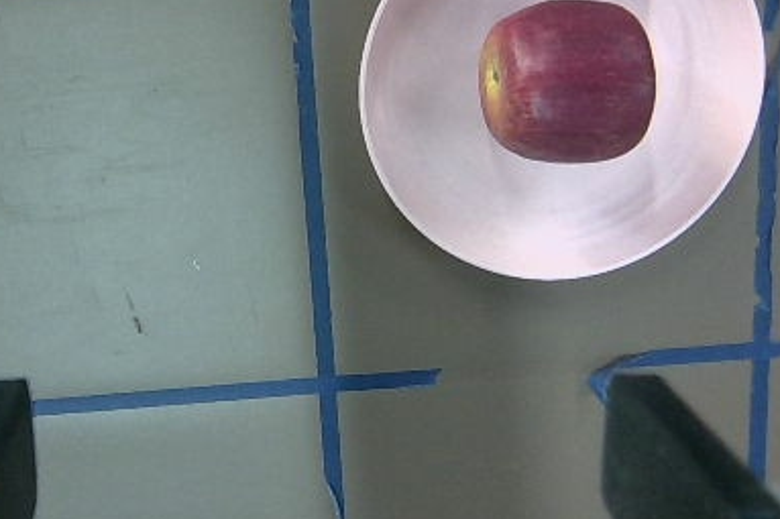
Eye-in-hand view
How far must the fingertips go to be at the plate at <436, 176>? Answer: 34 cm
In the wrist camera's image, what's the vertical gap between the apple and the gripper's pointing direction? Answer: up by 2 cm
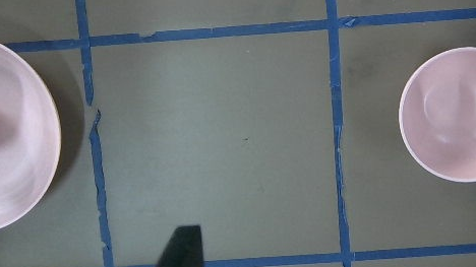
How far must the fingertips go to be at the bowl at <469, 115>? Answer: 33 cm
